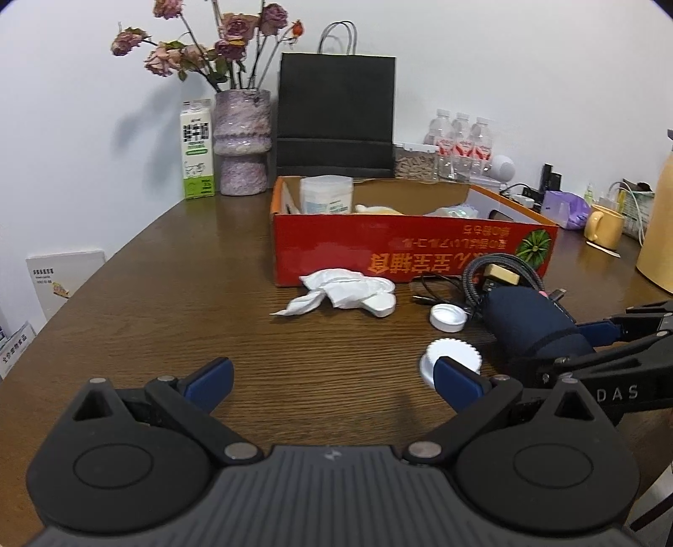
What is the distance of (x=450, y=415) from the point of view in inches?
6.56

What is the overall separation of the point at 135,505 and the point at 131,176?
0.91 m

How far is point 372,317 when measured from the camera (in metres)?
0.26

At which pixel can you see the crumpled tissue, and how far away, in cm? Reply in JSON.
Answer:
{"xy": [336, 288], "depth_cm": 24.9}

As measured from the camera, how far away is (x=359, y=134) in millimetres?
628

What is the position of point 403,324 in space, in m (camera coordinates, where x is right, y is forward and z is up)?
(0.057, 0.251, -0.035)

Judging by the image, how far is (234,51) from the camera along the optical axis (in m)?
0.45

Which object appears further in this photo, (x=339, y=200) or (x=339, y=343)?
(x=339, y=200)

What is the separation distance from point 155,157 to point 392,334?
0.78 meters

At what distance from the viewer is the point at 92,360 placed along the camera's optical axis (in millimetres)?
187

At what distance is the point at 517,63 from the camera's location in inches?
25.26

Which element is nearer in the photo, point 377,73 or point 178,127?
point 377,73

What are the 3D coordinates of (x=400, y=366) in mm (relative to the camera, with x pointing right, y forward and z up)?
(45, 206, -58)

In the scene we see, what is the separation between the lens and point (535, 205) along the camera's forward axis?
2.377 ft

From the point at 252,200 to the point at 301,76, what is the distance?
291 mm

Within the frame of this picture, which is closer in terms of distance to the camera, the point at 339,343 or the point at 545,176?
the point at 339,343

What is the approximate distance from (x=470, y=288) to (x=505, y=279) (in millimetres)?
45

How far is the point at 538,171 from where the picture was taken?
80.6 cm
